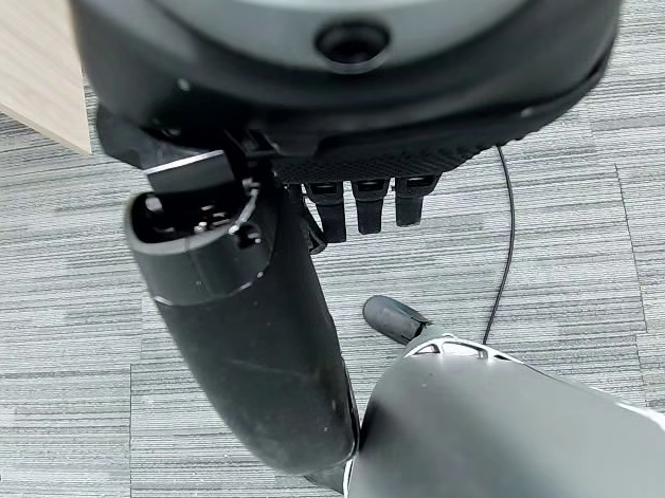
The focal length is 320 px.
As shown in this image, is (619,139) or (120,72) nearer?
(120,72)

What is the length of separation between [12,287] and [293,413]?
90.4 centimetres

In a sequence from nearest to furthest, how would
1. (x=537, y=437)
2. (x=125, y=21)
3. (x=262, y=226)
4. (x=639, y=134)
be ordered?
1. (x=125, y=21)
2. (x=262, y=226)
3. (x=537, y=437)
4. (x=639, y=134)

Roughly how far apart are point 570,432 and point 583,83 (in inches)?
4.57

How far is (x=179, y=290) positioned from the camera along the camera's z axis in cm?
6.5

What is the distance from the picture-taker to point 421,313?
23.34 inches

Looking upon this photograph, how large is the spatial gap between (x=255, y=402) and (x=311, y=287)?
0.035 meters

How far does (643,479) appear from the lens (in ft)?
0.305

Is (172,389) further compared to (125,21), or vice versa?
(172,389)

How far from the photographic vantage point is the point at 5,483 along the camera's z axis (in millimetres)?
628

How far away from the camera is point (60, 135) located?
0.585 m

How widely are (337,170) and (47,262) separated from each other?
0.858 meters

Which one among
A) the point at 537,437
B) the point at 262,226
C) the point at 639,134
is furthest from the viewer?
the point at 639,134

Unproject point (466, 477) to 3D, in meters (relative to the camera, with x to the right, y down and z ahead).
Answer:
(0.045, 0.077, 0.107)

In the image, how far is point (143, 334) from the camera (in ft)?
2.070

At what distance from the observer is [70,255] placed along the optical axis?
2.209ft

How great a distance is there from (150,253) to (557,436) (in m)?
0.140

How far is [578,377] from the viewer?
21.96 inches

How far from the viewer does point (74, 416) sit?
62.8cm

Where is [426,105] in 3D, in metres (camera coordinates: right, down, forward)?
(0.016, -0.024, 0.055)

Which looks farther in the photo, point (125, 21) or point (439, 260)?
point (439, 260)

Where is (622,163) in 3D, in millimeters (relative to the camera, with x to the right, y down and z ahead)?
(527, -156, 588)

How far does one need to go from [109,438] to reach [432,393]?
0.735 metres
